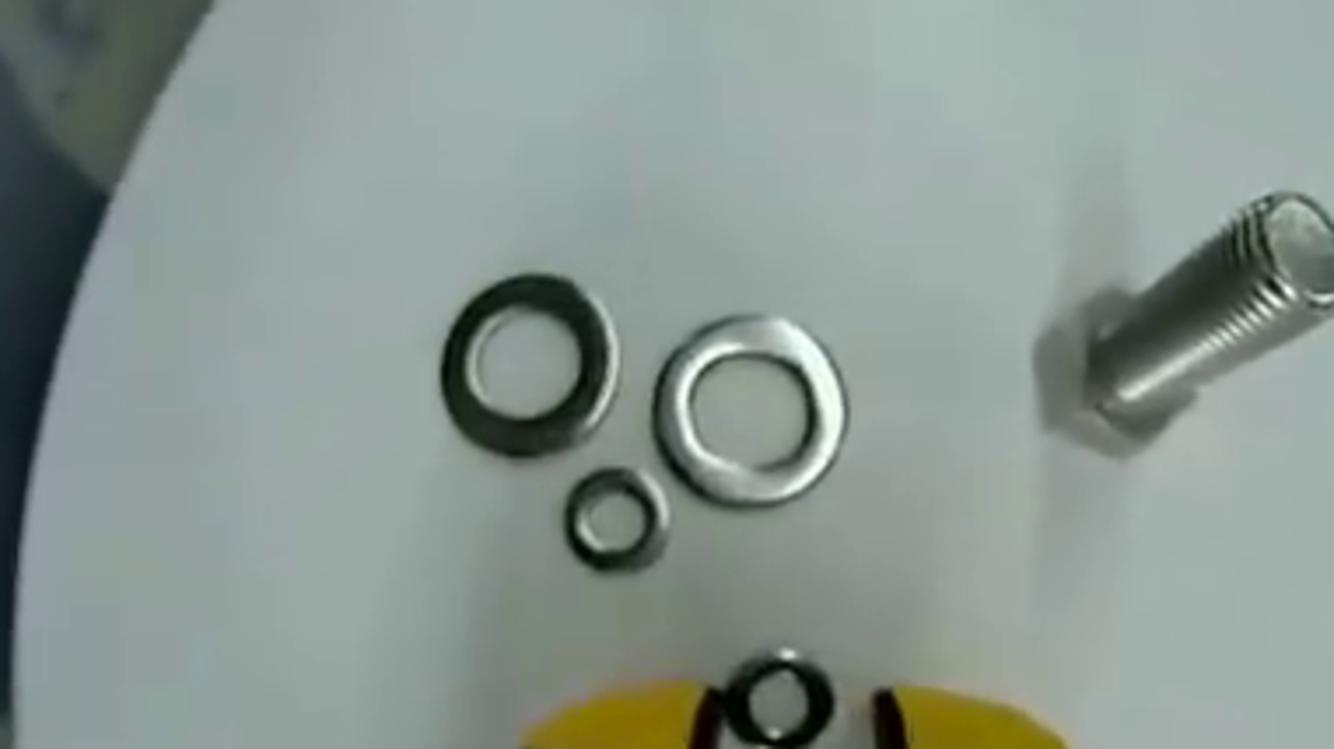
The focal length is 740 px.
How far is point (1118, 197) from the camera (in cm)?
15.0
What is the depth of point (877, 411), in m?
0.135
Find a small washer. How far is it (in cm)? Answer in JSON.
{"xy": [614, 481], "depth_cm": 13.0}
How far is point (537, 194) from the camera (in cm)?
14.6
